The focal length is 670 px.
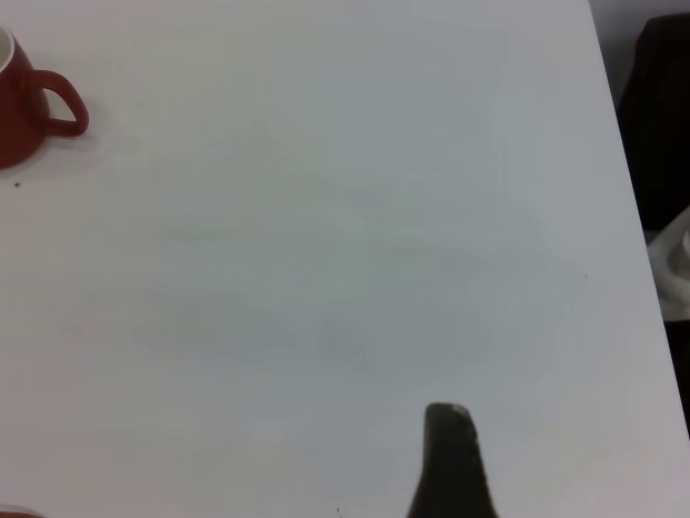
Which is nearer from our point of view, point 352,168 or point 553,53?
point 352,168

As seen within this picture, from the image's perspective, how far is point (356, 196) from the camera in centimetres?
58.3

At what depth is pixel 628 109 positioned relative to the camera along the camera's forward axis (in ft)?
3.322

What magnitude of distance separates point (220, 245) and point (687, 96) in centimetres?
74.6

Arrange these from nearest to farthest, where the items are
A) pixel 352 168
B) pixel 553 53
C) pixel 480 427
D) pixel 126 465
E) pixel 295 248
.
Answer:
1. pixel 126 465
2. pixel 480 427
3. pixel 295 248
4. pixel 352 168
5. pixel 553 53

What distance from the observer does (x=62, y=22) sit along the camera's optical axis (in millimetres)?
653

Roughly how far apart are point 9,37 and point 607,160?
0.511 m

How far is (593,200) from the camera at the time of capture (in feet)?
1.991

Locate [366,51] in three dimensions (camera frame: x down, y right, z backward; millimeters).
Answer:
(-206, 21, -675)

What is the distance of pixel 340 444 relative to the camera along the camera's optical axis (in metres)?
0.472

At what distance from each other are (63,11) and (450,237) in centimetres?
43.4

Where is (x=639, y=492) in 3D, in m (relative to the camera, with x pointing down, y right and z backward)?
(0.164, 0.205, -0.477)

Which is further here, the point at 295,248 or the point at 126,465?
the point at 295,248

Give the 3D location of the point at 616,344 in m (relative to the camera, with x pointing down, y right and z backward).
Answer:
(0.067, 0.212, -0.535)

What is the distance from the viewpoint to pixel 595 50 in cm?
70.9

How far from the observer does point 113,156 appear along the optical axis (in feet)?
1.901

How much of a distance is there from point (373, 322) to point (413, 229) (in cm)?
9.6

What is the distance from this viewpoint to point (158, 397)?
47.7cm

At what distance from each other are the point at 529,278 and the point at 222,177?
271mm

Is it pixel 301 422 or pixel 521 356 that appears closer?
pixel 301 422

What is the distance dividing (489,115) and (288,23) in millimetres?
221

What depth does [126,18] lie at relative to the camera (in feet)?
2.184

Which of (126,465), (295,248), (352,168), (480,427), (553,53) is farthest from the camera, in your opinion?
(553,53)
